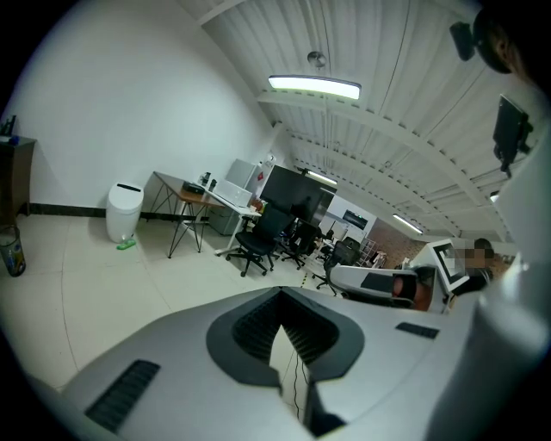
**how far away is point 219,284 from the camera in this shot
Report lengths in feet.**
About 4.3ft

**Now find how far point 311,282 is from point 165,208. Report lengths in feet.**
About 9.4ft

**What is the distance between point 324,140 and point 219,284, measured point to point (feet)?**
About 11.3ft

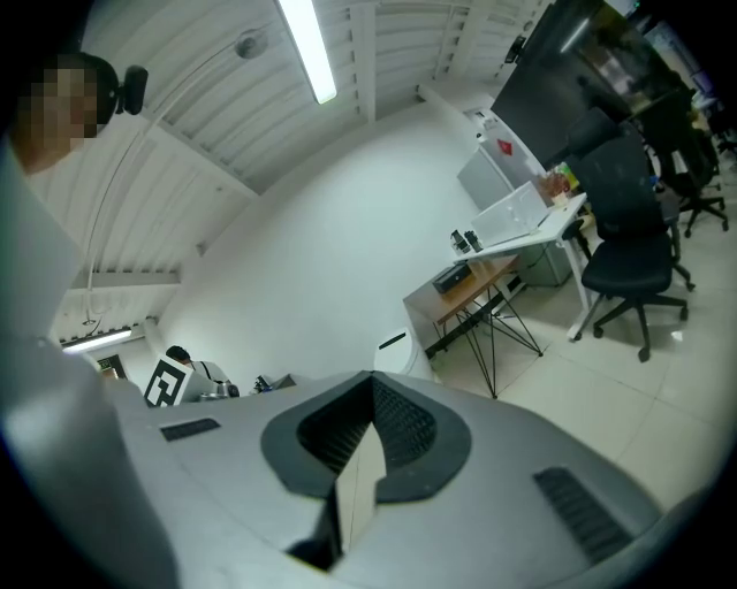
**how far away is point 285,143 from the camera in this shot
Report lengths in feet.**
About 4.8ft

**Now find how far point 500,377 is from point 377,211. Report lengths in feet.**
About 6.0ft

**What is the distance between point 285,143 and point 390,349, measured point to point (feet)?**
About 7.9ft

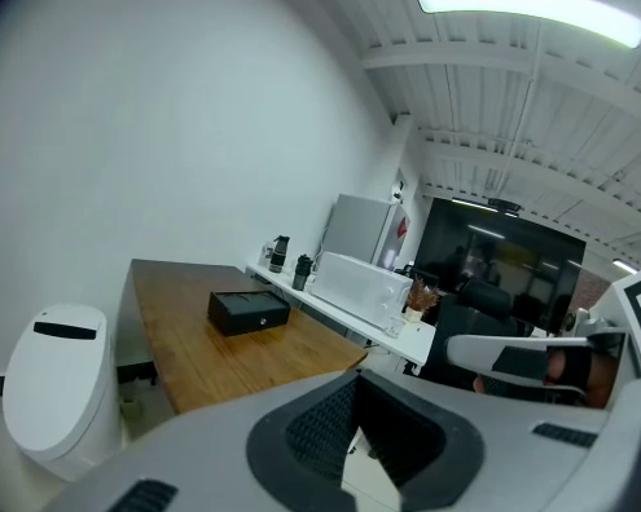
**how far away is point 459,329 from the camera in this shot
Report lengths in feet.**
About 3.1ft

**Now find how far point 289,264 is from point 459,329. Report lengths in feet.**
About 4.2ft

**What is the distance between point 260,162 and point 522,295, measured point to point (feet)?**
About 6.2ft

